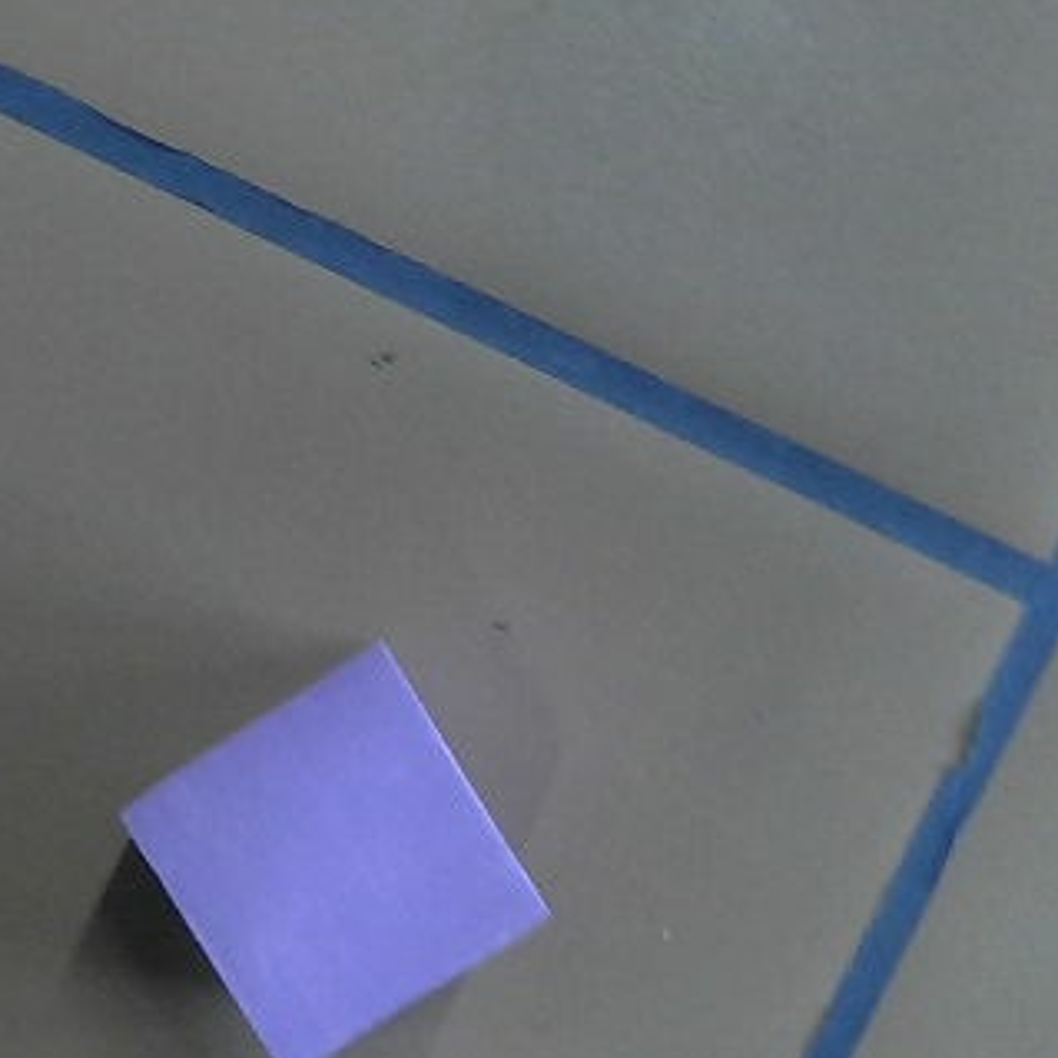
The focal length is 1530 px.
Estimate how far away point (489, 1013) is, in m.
0.349
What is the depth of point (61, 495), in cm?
34.4
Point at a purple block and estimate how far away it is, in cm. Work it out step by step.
Pixel: (339, 873)
Opposite edges: (250, 727), (418, 997)
Apparent span = sqrt((418 - 250)^2 + (997 - 727)^2) = 318 px
True span: about 6.0 cm
Distance = focal length * true span / apparent span = 1530 * 6.0 / 318 = 28.9 cm
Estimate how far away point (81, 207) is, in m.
0.341
